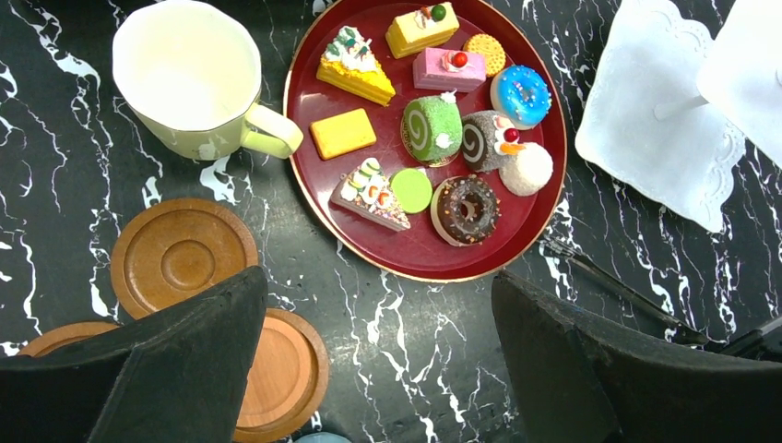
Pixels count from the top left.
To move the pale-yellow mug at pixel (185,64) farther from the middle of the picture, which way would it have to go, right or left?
left

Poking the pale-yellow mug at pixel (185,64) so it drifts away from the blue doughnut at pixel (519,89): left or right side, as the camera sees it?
right

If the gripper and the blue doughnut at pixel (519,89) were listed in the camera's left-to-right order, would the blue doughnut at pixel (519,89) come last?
yes

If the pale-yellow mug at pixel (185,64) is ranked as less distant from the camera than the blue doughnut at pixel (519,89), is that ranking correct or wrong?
correct

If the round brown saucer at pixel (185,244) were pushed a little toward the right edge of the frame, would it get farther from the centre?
no

